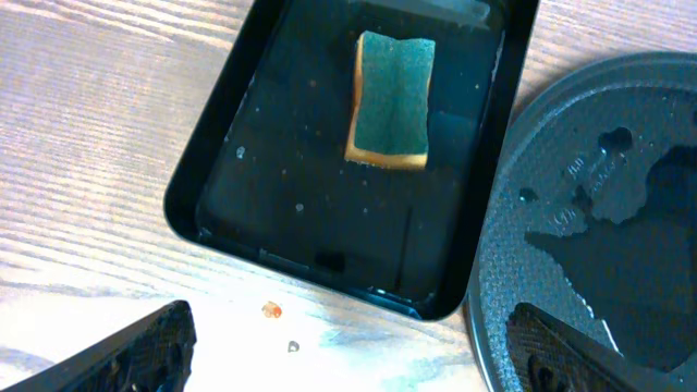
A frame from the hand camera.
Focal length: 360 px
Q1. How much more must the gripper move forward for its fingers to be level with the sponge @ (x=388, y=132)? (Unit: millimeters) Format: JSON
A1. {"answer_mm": 160}

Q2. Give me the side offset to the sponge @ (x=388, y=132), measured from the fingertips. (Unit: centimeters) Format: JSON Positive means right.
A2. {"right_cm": 2.5}

